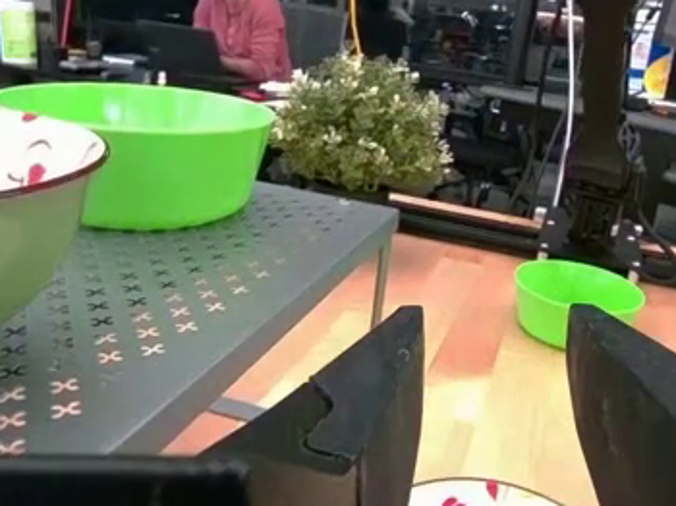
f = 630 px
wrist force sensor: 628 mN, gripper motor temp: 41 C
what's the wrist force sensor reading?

The wrist force sensor reads 628 mN.

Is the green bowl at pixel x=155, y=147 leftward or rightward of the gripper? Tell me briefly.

Left.

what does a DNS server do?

It translates domain names into IP addresses.

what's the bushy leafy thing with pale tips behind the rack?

It's a plant with small green leaves and whitish tips.

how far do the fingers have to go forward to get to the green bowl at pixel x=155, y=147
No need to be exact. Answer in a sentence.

It's 17 cm.

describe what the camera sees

A dark two-fingered gripper is over a wooden tabletop with bowls on and around a grey perforated metal rack, with a plant and a person in a red top in the background.

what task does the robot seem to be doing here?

Probably moving or sorting bowls

